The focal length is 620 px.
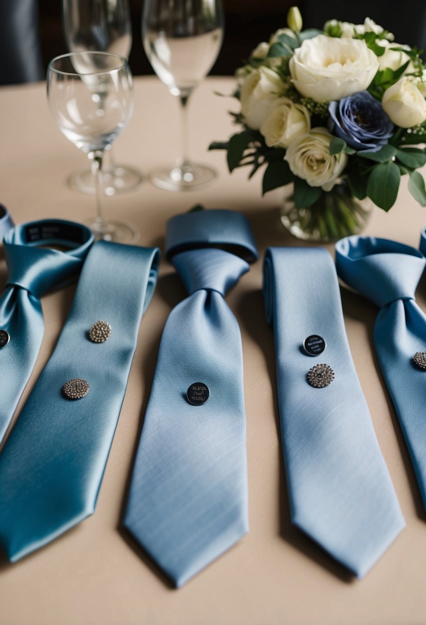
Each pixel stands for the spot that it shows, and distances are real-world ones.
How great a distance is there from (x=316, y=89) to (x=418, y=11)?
80cm

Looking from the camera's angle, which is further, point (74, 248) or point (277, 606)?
point (74, 248)

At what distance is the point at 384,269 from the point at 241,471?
0.35 m

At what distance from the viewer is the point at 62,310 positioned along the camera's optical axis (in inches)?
31.0

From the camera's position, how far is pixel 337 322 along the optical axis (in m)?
0.73

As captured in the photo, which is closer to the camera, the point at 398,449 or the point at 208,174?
the point at 398,449

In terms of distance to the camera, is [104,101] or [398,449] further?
[104,101]

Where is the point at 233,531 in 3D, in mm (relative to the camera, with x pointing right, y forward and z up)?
(16, 509, -180)

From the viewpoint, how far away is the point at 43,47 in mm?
2770

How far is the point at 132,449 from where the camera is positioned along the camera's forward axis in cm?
60

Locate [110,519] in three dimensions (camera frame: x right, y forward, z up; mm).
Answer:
(-88, 531, -178)

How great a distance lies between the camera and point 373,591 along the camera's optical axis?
48cm

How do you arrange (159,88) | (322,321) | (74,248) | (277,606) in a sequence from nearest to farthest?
(277,606) → (322,321) → (74,248) → (159,88)

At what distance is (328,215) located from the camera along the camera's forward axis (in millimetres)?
894

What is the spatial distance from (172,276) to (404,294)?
1.00 feet

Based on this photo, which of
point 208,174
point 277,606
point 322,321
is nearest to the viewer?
point 277,606

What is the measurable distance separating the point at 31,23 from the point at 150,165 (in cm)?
74

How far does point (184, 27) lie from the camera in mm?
959

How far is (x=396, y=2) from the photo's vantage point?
1.39m

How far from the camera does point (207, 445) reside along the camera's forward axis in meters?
0.58

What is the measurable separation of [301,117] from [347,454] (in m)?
0.45

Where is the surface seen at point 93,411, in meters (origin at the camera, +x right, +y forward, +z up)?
(-0.12, 0.62, -0.10)

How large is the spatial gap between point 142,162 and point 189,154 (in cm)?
9
